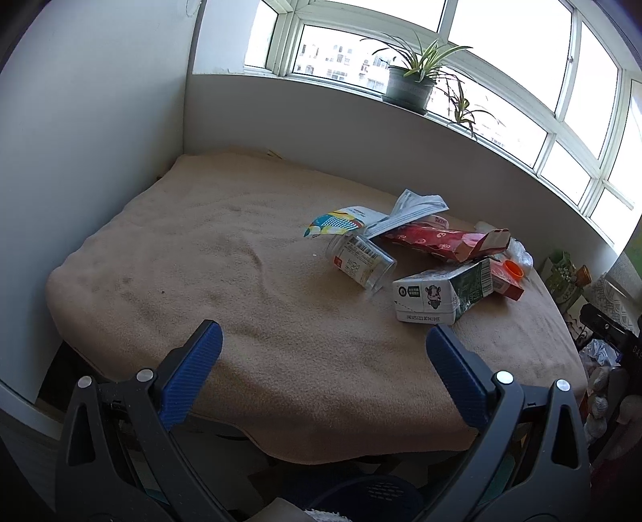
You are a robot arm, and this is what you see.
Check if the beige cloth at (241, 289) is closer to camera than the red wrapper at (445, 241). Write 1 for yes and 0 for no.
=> 1
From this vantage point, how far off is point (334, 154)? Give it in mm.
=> 498
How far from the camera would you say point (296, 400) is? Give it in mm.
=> 164
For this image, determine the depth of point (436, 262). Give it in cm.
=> 32.5
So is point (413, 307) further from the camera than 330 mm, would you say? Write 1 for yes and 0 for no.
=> 0
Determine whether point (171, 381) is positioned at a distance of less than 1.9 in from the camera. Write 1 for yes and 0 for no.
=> 0
